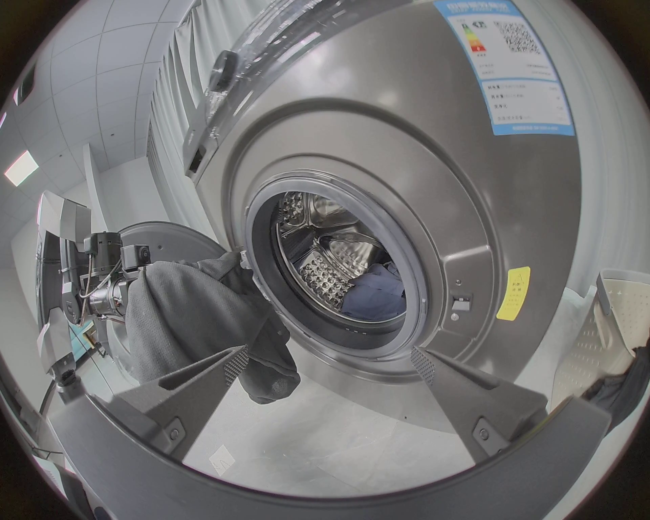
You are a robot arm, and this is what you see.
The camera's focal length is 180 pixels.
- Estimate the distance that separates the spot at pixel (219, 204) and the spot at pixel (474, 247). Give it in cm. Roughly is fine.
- approx. 40 cm
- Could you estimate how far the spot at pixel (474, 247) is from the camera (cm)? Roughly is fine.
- approx. 11 cm
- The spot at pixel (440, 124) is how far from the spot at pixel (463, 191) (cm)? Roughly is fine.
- approx. 5 cm
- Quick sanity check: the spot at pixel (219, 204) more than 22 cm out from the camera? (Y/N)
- Y
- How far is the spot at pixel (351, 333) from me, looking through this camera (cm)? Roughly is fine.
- approx. 35 cm
